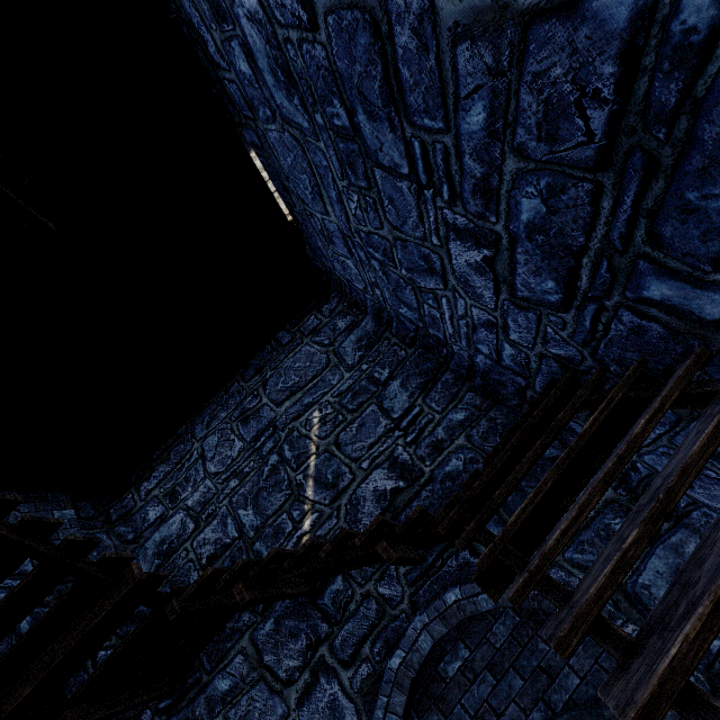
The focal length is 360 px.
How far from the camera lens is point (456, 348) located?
520cm

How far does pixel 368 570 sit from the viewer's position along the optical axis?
474 cm

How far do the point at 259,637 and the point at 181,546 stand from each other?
75.3 inches

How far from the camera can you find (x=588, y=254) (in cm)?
236

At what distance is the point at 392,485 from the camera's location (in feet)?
17.0

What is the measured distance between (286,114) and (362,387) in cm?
391

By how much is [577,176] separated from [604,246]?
491 mm

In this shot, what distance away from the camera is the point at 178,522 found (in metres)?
5.93

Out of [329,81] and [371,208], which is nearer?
[329,81]

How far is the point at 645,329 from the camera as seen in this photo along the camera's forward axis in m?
2.48

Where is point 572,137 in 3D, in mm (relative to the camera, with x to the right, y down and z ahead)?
(1111, -1164, 1887)

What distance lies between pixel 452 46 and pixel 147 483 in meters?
7.40

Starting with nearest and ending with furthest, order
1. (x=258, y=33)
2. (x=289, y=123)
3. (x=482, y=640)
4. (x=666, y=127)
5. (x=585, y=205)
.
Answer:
(x=666, y=127) < (x=585, y=205) < (x=258, y=33) < (x=289, y=123) < (x=482, y=640)

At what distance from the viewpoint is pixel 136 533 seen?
6070mm

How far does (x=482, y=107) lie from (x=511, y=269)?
1283 millimetres

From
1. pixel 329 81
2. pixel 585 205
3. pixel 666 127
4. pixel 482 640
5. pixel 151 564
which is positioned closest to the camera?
pixel 666 127

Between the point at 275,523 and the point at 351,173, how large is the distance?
4.86 m

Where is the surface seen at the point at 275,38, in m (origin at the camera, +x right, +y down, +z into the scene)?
(-0.71, -2.68, 3.00)

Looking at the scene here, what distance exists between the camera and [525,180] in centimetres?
228

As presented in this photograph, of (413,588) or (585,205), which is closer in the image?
(585,205)

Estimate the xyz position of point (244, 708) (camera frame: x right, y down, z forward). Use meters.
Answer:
(-1.42, 4.29, 4.43)

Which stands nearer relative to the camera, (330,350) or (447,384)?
(447,384)

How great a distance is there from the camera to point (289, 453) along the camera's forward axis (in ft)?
19.4
